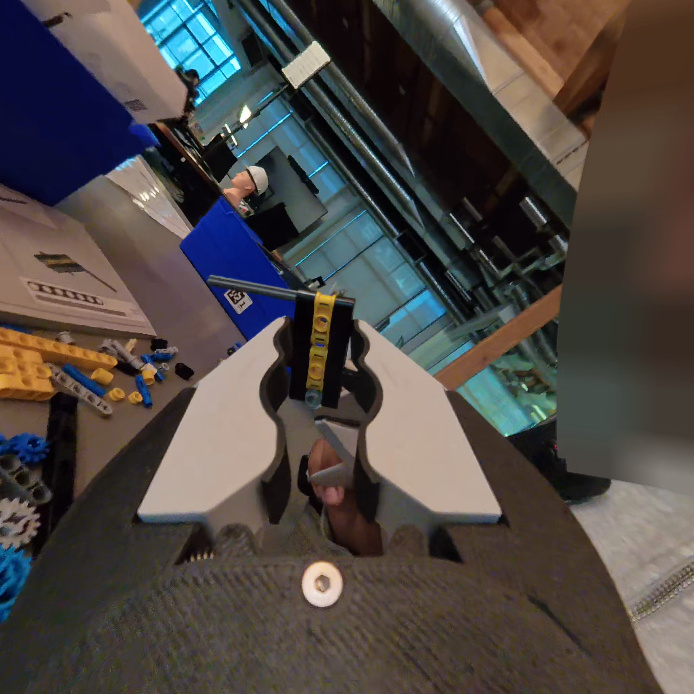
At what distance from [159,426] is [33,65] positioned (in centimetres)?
24.5

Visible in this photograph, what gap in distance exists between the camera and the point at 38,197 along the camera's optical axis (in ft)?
0.83

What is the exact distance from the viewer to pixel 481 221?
4.52 m

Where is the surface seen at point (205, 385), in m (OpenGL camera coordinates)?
(-0.040, -0.011, -0.092)

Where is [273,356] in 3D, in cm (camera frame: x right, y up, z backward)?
(-2.4, -0.3, -10.5)

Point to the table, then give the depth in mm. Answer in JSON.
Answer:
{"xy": [194, 312], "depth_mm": 401}

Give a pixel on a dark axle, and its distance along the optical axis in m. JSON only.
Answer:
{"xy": [256, 289], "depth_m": 0.148}

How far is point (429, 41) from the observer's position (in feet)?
8.59

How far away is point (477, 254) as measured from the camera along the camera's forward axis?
4647 millimetres

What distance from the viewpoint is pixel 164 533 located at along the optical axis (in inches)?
2.27

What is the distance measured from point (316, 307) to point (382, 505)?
0.282ft

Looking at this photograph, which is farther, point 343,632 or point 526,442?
point 526,442

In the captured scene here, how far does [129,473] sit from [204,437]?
16 mm

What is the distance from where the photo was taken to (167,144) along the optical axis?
2.10 metres

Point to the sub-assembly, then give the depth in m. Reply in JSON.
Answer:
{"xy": [320, 353], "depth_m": 0.148}

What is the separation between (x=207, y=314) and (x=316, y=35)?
247.70 inches

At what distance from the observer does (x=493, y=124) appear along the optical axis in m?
2.63

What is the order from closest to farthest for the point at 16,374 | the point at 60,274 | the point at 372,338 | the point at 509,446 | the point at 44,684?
the point at 44,684
the point at 509,446
the point at 372,338
the point at 16,374
the point at 60,274

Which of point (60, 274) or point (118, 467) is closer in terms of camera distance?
point (118, 467)

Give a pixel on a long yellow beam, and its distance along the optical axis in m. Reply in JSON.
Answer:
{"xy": [24, 340], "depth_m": 0.156}

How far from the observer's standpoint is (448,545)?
0.06 metres
